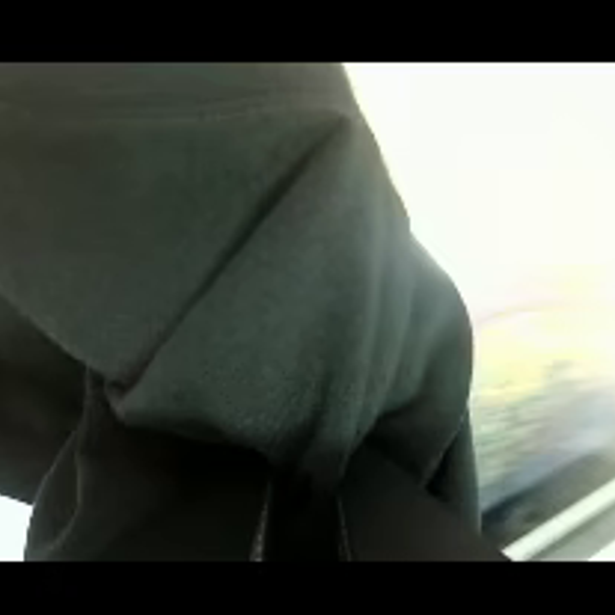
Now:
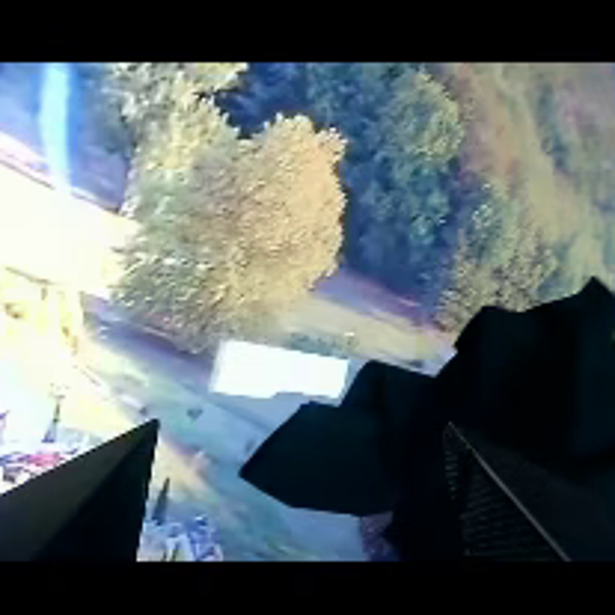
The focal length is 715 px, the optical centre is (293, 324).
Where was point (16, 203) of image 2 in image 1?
out of view
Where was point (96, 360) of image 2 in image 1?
out of view
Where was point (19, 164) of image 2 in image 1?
out of view
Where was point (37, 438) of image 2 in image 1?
out of view
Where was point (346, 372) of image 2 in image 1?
out of view
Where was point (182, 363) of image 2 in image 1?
out of view
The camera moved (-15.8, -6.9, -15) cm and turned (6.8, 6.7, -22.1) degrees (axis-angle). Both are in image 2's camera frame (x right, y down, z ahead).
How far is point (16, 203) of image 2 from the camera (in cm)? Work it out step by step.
Match in image 1: out of view, so can't triangulate
Depth by eye ~ 24.7 cm
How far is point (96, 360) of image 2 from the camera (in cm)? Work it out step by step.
Match in image 1: out of view, so can't triangulate
Depth by eye ~ 27.5 cm
